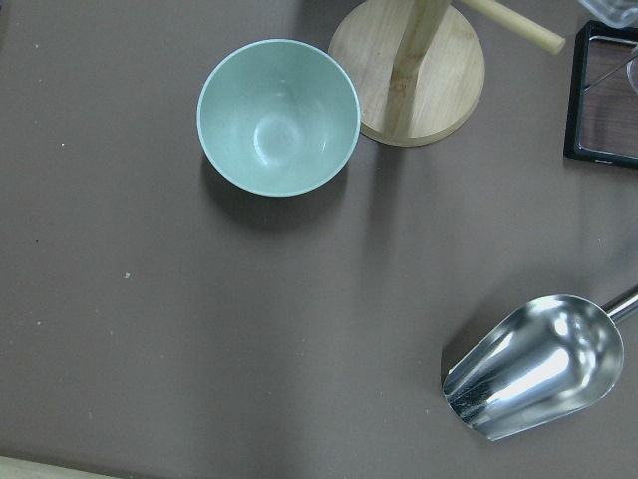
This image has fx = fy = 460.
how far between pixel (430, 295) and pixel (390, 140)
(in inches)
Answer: roughly 5.8 in
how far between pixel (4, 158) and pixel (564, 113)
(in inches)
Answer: roughly 20.9 in
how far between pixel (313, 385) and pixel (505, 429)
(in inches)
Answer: roughly 6.7 in
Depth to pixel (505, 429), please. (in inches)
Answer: roughly 15.5 in
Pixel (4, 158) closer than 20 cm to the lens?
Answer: no
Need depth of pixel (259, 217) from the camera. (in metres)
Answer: roughly 0.426 m
